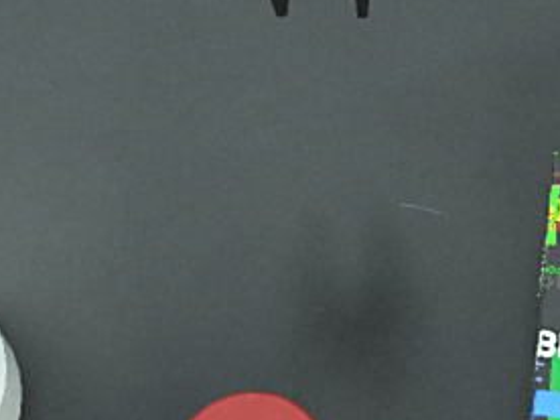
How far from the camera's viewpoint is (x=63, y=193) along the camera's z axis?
737 millimetres

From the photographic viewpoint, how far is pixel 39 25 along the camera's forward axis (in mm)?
806

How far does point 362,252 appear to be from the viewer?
27.46 inches

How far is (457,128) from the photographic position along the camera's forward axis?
2.419ft
